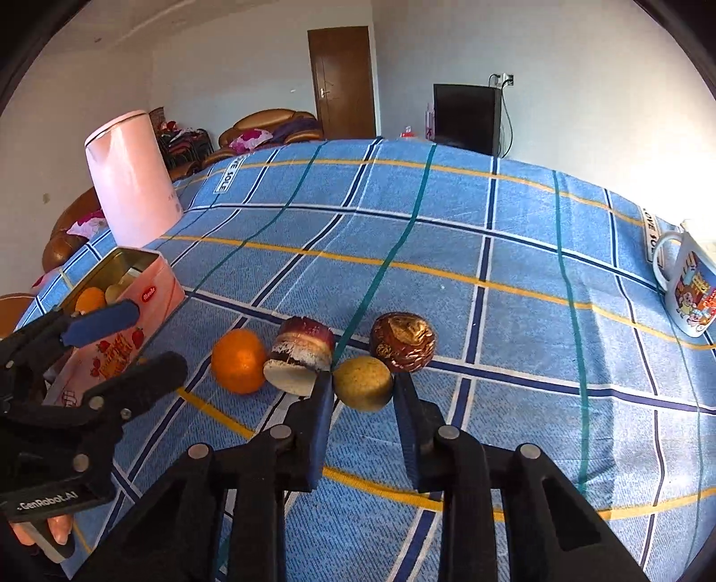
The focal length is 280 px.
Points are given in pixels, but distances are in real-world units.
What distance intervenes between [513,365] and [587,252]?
0.185m

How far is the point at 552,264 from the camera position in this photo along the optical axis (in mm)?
210

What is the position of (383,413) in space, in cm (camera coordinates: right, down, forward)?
(1.2, 5.5, 13.6)

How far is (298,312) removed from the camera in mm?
191

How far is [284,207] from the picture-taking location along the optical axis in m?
0.315

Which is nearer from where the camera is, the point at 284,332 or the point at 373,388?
the point at 373,388

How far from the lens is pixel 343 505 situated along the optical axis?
10.3 centimetres

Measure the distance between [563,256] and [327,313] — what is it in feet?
0.760

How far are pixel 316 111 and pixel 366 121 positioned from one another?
2.638ft

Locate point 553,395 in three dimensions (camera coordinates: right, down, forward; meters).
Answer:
(0.112, 0.050, 0.125)

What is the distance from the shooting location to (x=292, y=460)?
0.229 ft

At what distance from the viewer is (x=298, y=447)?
0.074 meters

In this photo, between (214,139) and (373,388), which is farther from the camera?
(214,139)

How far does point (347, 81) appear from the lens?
10.070ft

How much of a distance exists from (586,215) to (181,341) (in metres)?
0.414

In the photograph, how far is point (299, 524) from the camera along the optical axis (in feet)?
0.314

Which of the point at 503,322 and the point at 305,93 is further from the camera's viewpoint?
the point at 305,93

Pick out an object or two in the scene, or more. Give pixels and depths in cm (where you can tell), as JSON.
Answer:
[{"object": "small yellow-brown fruit", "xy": [364, 384], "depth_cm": 11.0}, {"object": "pink kettle", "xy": [132, 179]}, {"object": "blue checked cloth", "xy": [492, 251], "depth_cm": 22.6}, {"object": "cartoon-printed mug", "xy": [692, 293]}, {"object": "loose orange", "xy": [238, 361], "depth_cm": 13.3}]
